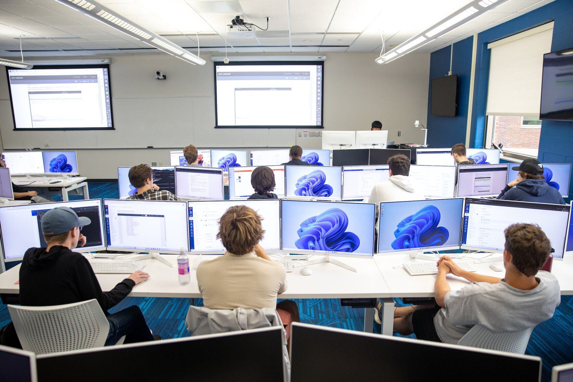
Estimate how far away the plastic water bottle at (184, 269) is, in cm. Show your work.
Edges: (182, 247), (184, 285)
Actual size: about 22.6 cm
Apparent size = sqrt((184 - 182)^2 + (285 - 247)^2) = 38 px
Focal length: about 360 px
Depth = focal length * actual size / apparent size = 360 * 22.6 / 38 = 214.1 cm
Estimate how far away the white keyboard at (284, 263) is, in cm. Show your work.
Edges: (278, 259), (292, 271)
Actual size: about 12.5 cm
Apparent size = sqrt((292 - 278)^2 + (271 - 259)^2) = 18 px
Depth = focal length * actual size / apparent size = 360 * 12.5 / 18 = 250.0 cm
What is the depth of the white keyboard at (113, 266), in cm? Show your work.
Edges: (91, 265), (145, 266)
Actual size: about 36.0 cm
Apparent size = sqrt((145 - 91)^2 + (266 - 265)^2) = 54 px
Depth = focal length * actual size / apparent size = 360 * 36.0 / 54 = 240.0 cm
